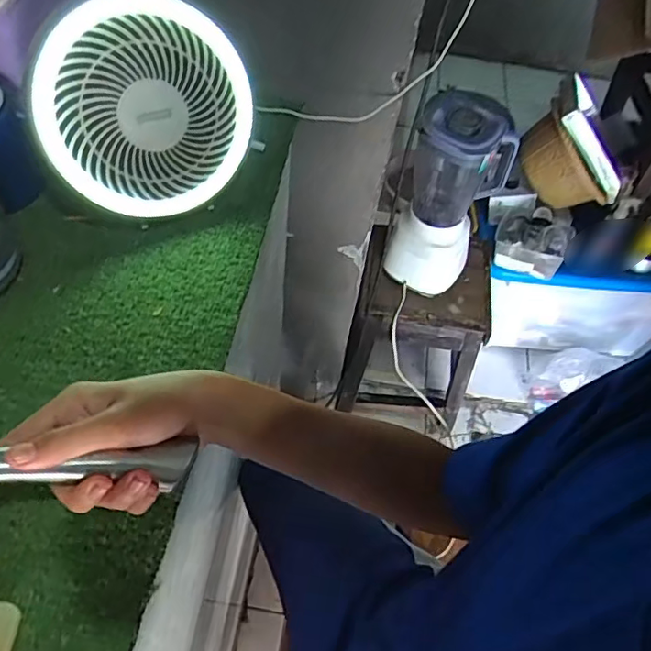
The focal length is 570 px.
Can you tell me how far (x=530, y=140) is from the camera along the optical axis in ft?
4.22

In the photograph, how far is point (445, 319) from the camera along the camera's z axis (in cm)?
122.5

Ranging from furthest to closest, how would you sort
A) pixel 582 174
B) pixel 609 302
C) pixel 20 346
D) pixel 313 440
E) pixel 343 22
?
pixel 609 302 > pixel 582 174 > pixel 343 22 > pixel 20 346 > pixel 313 440

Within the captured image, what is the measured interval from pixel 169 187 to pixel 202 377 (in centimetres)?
24.5

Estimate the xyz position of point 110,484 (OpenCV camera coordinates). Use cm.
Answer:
(-12.4, 9.2, 33.0)

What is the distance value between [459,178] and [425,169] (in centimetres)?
7.7

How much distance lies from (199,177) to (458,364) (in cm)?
91.0

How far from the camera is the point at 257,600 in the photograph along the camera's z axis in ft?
4.25

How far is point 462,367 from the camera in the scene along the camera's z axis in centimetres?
131.7

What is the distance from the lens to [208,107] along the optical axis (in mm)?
517

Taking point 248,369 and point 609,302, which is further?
point 609,302

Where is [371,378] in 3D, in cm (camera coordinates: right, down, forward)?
(13.3, 15.2, 164.0)

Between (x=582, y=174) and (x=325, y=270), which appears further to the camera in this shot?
(x=582, y=174)

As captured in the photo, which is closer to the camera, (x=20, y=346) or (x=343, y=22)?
(x=20, y=346)

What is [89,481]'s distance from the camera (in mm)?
328

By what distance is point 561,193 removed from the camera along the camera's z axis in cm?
133.3

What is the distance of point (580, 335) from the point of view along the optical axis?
1.62 m

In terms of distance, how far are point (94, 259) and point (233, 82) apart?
0.21 meters

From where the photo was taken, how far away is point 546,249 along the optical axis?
51.41 inches

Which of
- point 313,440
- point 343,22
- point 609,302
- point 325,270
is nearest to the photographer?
point 313,440

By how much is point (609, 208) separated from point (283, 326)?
0.81 metres

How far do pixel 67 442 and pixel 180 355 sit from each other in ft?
0.55

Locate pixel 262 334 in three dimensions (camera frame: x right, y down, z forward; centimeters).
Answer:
(-14.0, 1.9, 126.9)
